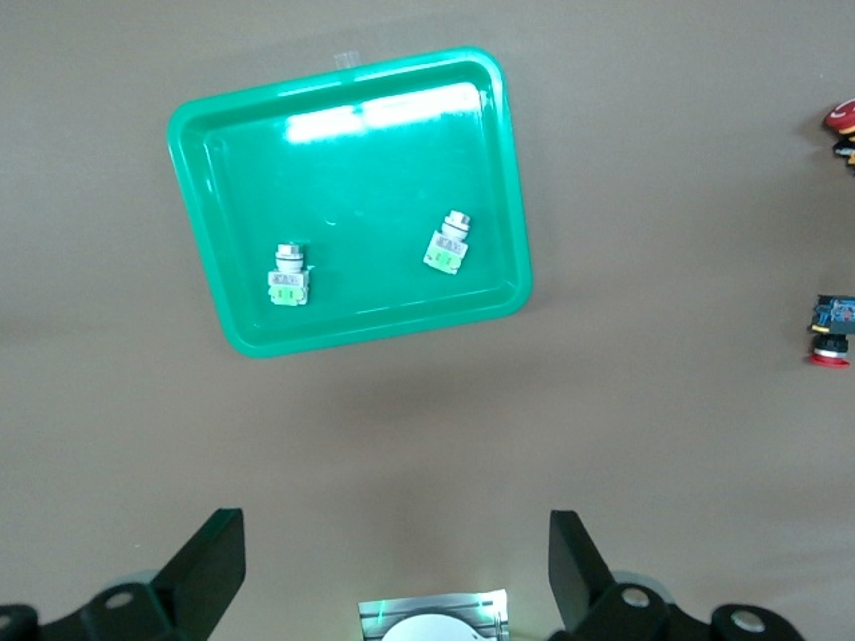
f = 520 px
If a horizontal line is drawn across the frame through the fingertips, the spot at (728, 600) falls below it.
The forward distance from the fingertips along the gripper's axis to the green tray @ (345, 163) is 387 millimeters.
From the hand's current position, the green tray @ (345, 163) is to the left.
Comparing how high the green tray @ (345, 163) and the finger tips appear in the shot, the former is higher.
